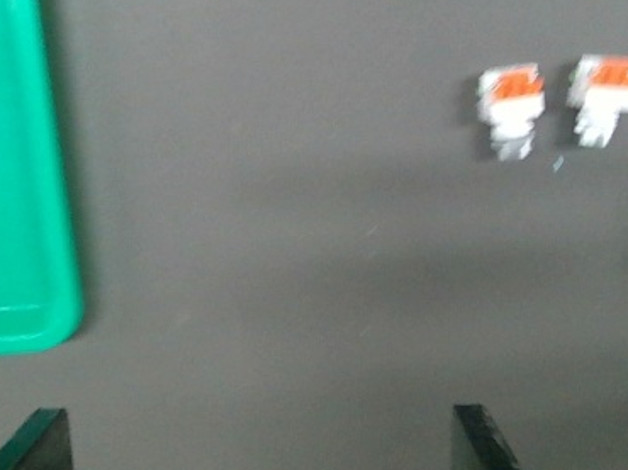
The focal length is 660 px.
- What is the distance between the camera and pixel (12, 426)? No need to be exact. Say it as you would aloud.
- twenty-one inches
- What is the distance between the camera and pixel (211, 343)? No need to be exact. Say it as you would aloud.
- twenty-one inches
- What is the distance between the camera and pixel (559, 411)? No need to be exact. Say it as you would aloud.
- twenty-three inches
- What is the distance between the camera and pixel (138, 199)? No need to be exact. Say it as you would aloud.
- nineteen inches
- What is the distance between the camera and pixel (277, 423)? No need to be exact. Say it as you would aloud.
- twenty-two inches
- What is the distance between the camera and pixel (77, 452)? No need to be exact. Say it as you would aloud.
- twenty-two inches
